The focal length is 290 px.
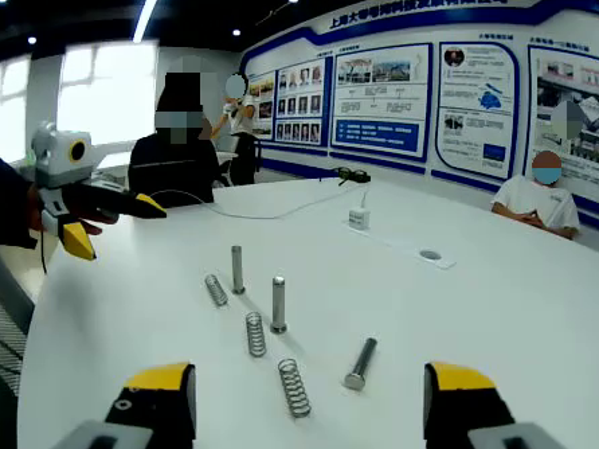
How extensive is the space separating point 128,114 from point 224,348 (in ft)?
15.659

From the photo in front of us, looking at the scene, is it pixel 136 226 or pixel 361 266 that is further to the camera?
pixel 136 226

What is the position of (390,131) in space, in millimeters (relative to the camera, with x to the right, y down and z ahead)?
(828, -868, 2418)

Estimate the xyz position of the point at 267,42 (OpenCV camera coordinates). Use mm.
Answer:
(-524, -2881, 3792)

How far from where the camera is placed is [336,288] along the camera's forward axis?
1.149ft

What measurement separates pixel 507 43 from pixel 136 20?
4.685 m

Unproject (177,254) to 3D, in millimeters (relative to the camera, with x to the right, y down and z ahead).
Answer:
(-194, 47, 421)

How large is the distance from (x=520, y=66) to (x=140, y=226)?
2352 millimetres

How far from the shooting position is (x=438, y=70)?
1.879 m

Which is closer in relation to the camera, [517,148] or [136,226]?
[136,226]

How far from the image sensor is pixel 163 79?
12.725ft

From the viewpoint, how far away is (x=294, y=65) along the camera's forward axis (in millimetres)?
3355

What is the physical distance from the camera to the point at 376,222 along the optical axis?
622mm

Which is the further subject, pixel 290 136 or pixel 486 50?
pixel 290 136

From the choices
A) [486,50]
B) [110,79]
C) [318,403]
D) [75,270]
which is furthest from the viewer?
[110,79]

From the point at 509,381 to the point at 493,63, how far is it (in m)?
2.249

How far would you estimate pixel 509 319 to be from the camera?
0.885 feet

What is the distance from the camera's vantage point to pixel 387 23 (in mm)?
2136

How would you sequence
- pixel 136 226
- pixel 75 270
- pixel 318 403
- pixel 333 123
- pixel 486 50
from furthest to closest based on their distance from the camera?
pixel 333 123
pixel 486 50
pixel 136 226
pixel 75 270
pixel 318 403

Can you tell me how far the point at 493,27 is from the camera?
53.88 inches

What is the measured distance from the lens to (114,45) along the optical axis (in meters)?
3.145

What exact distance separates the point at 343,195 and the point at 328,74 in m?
2.597

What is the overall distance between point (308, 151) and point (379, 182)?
2.386 meters
